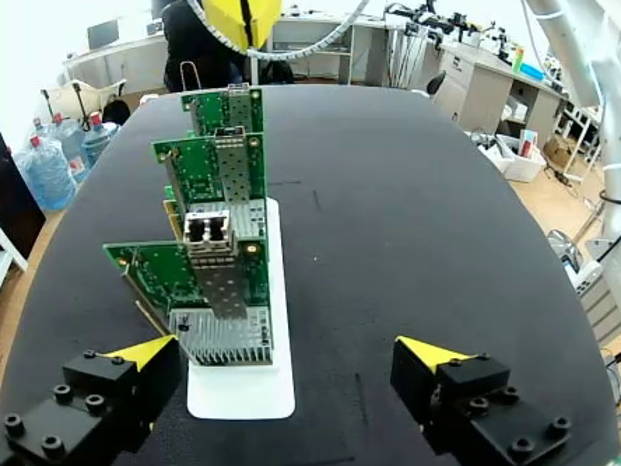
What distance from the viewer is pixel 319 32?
2.265 m

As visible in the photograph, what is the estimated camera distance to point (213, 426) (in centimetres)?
17.3

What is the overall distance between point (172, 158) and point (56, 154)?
173.3 centimetres

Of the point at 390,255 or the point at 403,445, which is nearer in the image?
the point at 403,445

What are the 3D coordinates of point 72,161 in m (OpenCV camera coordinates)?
(-1.480, -0.455, 1.356)

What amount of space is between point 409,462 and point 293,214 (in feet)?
0.889

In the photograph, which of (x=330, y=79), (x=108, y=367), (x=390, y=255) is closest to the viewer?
(x=108, y=367)

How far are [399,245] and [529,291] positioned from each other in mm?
178

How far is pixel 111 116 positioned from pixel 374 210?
2041mm

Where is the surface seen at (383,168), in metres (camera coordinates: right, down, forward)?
(0.106, -0.091, 0.405)

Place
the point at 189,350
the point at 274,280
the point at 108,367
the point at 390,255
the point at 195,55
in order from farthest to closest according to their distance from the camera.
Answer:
1. the point at 195,55
2. the point at 390,255
3. the point at 274,280
4. the point at 189,350
5. the point at 108,367

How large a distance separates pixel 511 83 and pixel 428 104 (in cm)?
161.0

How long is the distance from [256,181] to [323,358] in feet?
0.479

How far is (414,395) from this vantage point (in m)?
0.083

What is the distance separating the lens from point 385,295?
0.264 metres

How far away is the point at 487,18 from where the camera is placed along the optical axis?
1.972m

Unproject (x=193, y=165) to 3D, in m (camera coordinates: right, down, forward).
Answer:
(-0.067, -0.039, 0.159)

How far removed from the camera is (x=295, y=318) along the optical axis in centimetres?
24.3

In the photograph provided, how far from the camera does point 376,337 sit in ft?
0.772

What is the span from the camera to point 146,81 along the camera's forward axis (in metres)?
2.476

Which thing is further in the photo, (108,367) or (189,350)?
(189,350)

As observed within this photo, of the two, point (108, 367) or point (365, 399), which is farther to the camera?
point (365, 399)

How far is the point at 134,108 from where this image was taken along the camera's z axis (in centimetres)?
227.9
